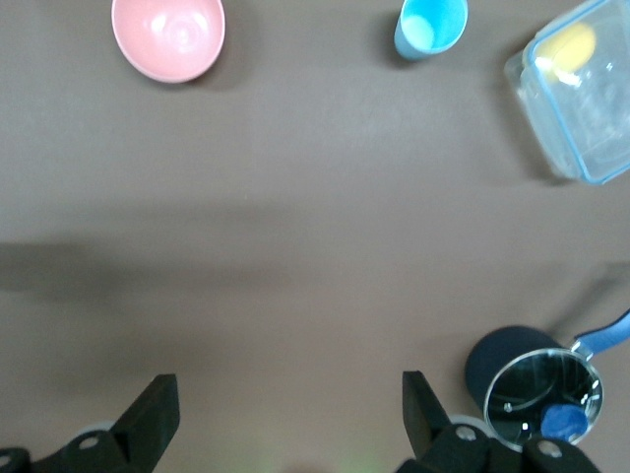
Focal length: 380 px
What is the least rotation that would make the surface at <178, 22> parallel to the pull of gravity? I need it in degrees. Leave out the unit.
82
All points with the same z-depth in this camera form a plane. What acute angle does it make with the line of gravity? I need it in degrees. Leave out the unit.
78
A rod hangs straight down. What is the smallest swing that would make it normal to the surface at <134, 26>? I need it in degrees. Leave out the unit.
45
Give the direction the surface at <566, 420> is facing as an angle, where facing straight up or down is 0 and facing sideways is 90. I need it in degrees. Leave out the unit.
24
